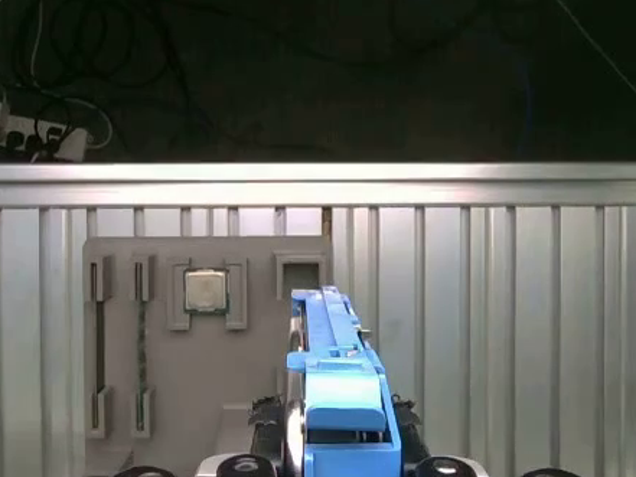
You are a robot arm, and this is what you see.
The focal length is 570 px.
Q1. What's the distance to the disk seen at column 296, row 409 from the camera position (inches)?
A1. 5.4 in

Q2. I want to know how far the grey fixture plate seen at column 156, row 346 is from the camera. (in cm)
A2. 47.2 cm

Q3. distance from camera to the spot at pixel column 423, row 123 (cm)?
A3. 131.4 cm

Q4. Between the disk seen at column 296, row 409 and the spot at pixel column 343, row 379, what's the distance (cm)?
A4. 1.4 cm

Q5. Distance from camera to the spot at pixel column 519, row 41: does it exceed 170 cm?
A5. Nope

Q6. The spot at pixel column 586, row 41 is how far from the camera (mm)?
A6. 1324 mm

